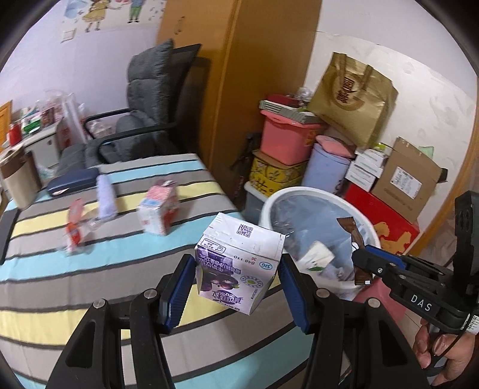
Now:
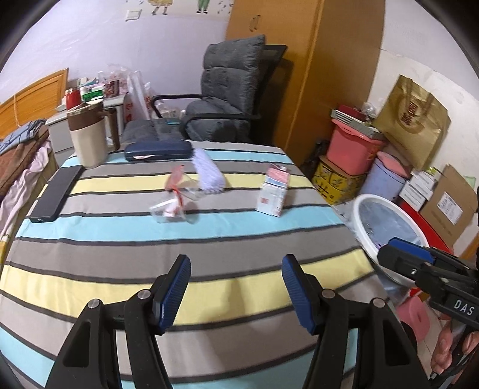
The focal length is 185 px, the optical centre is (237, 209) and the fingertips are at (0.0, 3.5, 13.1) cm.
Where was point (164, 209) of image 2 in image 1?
[67, 244]
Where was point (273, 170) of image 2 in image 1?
[155, 187]
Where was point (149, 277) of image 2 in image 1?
[59, 306]
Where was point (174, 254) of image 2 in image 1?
[74, 284]
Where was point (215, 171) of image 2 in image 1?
[109, 198]
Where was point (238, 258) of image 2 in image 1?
[122, 284]
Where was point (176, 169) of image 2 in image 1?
[74, 204]
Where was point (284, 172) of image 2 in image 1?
[166, 187]
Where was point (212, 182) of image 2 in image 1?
[105, 210]
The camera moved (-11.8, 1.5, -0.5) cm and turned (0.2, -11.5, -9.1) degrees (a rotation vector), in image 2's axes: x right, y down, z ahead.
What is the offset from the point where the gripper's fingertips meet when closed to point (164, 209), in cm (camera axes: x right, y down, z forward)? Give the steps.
In image 1: (67, 244)
Lens distortion: too large to triangulate
Depth by eye ≈ 24.3 cm
Right of the camera ≈ -10.2 cm
Down from the camera ≈ 0.0 cm
Offset = (right, down, depth) - fingertips = (-10.2, 0.0, 24.3) - (0.0, 3.5, 13.1) = (-10.2, -3.5, 11.2) cm
Between the fingers? no
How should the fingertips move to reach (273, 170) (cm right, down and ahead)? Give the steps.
In image 1: (155, 187)
Lens distortion: too large to triangulate
Depth by eye ≈ 27.7 cm
Right of the camera ≈ 5.6 cm
Down from the camera ≈ -6.1 cm
Offset = (right, down, depth) - fingertips = (5.6, -6.1, 27.7) - (0.0, 3.5, 13.1) = (5.6, -9.6, 14.6) cm
Between the fingers? no
